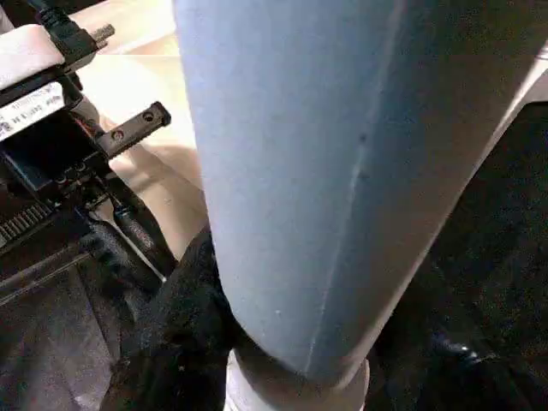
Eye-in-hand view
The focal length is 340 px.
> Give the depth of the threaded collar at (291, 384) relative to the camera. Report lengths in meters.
Depth: 0.08 meters.
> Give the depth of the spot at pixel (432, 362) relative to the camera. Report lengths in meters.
Depth: 0.07 meters.
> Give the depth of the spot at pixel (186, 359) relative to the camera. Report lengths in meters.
Depth: 0.06 meters.
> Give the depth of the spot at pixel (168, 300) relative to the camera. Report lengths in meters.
Depth: 0.07 meters.
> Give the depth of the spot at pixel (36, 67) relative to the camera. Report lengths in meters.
Depth: 0.14 meters.
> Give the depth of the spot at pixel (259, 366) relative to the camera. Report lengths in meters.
Depth: 0.09 meters.
